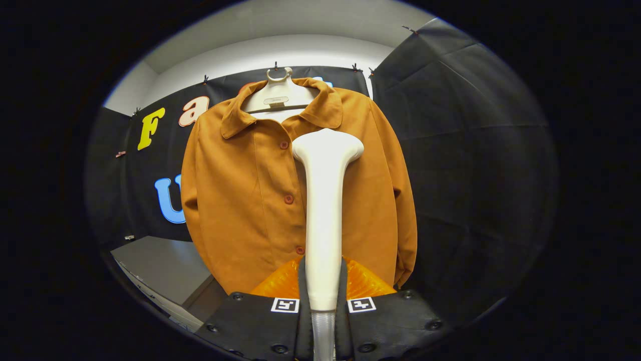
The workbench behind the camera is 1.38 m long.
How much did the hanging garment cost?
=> I can't tell its price from the photo.
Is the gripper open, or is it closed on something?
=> The gripper looks closed around the handle of a pale, T-shaped tool.
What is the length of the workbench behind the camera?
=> The workbench behind the camera is 1.38 m long.
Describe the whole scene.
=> A wide-angle, round view shows a brown-orange buttoned shirt on a hanger in front of black curtains, with colorful letters on the backdrop. In the foreground, a black gripper with two square black-and-white markers holds a pale, T-shaped tool upright. A gray surface is at the lower left, and a pale wall and ceiling are above.
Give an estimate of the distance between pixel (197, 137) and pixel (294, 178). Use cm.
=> ~23.6cm
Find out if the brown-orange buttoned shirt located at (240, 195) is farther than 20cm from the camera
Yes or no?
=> yes
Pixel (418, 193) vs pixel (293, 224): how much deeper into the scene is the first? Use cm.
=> ~39.3cm
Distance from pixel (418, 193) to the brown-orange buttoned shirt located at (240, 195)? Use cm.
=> ~68.5cm
